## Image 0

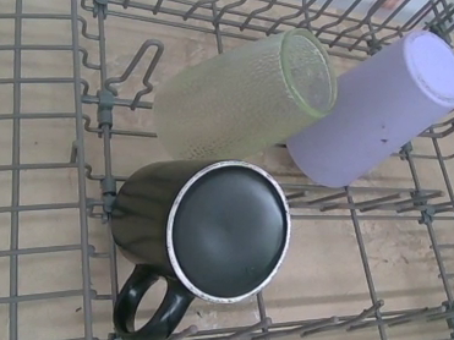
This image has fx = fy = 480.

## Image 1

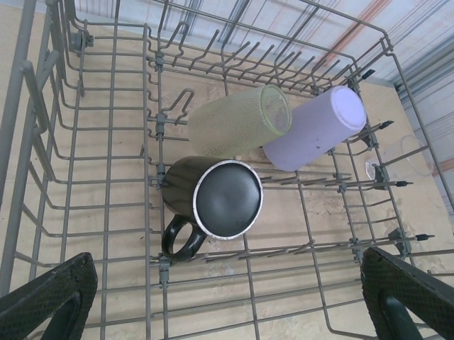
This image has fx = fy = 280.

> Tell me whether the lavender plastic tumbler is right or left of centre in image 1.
right
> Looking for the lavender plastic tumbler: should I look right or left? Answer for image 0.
right
